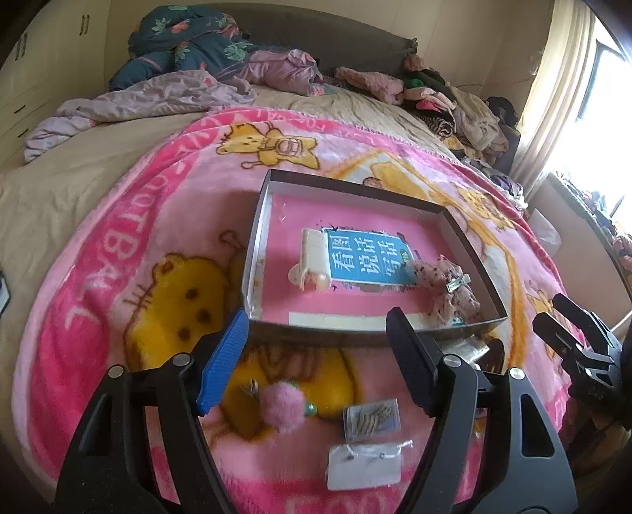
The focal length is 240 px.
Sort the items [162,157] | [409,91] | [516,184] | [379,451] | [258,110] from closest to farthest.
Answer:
[379,451] → [162,157] → [258,110] → [516,184] → [409,91]

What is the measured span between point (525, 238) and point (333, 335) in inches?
26.48

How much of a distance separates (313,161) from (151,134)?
41.6cm

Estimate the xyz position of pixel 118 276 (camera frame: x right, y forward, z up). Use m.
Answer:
(-0.212, 0.198, -0.026)

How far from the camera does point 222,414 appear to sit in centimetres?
14.3

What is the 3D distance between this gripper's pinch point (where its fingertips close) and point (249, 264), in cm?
10.0

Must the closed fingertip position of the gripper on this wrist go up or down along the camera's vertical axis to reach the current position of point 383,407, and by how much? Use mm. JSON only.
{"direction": "down", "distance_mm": 88}

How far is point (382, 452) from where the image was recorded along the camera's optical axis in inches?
5.60

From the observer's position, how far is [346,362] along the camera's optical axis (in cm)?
19.9

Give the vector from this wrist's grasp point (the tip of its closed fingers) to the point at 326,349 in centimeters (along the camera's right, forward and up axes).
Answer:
(1.0, 7.3, -5.1)

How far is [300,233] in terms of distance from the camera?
0.968 ft

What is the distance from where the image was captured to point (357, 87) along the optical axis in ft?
4.579

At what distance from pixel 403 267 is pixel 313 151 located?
31.3cm

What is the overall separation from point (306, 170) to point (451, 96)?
1758 mm

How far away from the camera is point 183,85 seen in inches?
23.84

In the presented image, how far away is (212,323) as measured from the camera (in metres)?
0.189

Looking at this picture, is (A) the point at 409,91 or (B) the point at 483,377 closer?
(B) the point at 483,377

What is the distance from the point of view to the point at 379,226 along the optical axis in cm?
34.4

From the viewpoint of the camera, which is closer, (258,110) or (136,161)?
(136,161)

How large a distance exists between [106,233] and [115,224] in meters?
0.018

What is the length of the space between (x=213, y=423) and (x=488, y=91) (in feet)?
9.203

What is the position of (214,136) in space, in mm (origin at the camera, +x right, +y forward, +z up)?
(-205, 426, 236)

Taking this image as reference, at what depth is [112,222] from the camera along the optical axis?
228 mm

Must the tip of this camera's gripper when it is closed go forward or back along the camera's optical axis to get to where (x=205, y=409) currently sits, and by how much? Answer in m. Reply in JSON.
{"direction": "back", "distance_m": 0.072}

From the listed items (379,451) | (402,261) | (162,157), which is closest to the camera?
(379,451)

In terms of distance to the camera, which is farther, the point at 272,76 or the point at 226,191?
the point at 272,76

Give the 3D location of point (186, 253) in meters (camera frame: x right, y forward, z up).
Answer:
(-0.138, 0.234, -0.001)
